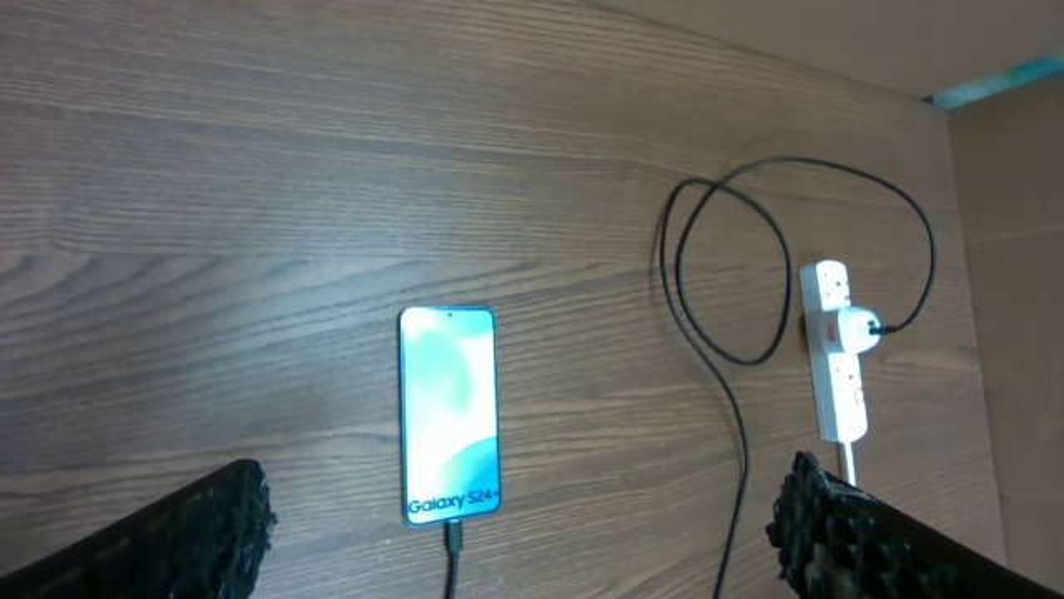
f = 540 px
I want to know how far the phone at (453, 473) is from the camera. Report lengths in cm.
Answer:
about 40.4 centimeters
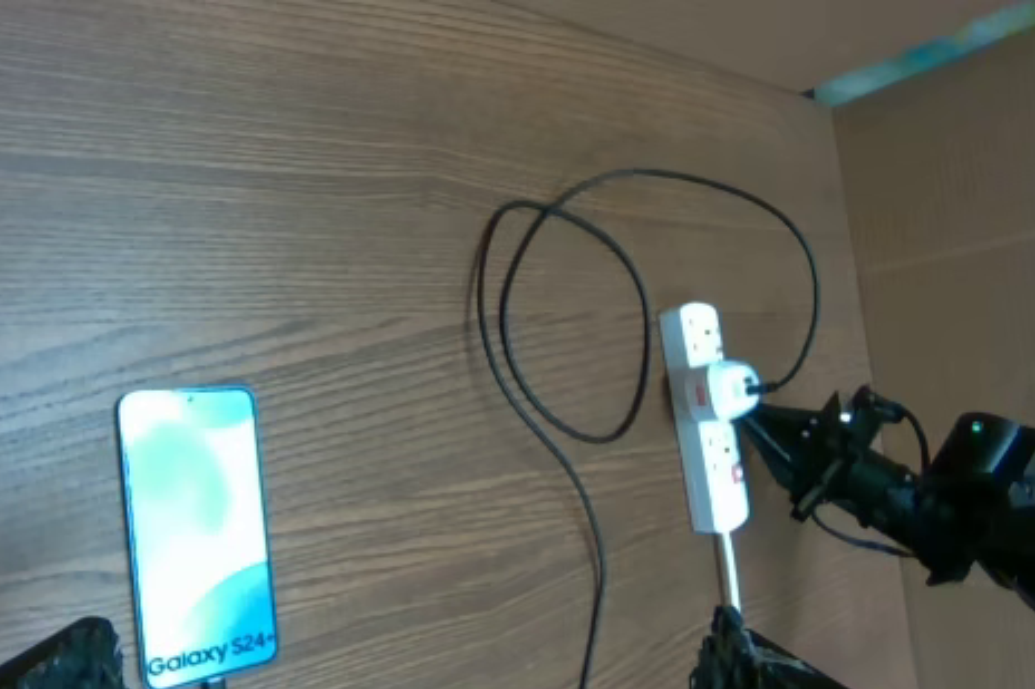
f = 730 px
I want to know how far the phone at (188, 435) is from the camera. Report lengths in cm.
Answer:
about 39.8 centimeters
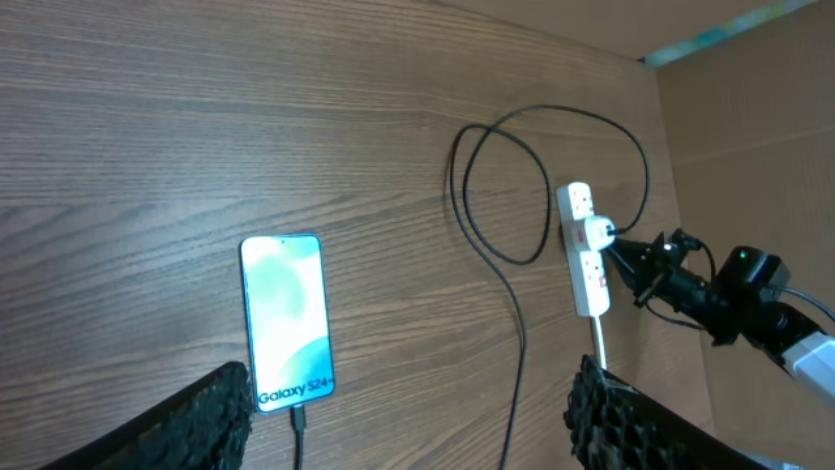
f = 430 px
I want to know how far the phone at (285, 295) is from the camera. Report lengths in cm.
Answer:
about 39.8 centimeters
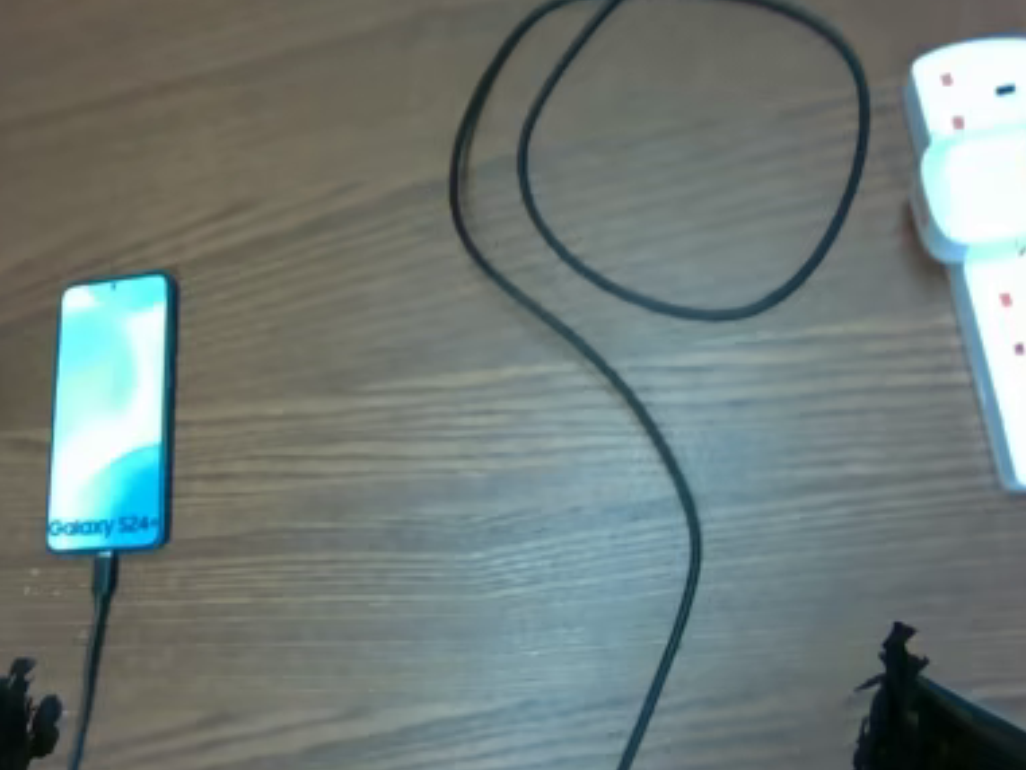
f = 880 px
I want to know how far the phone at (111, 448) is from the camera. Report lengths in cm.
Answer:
about 49.0 centimeters
